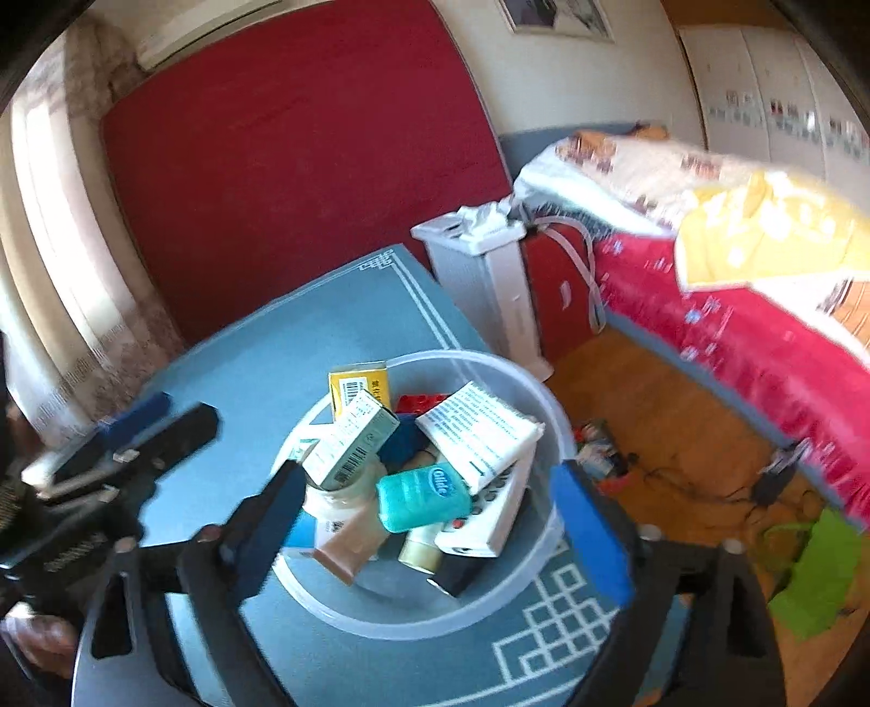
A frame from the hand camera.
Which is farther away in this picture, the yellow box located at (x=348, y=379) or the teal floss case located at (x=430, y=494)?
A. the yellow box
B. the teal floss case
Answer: A
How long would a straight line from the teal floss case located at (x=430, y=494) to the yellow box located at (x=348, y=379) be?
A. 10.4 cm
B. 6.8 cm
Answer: A
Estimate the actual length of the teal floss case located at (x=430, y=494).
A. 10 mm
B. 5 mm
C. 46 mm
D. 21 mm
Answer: C
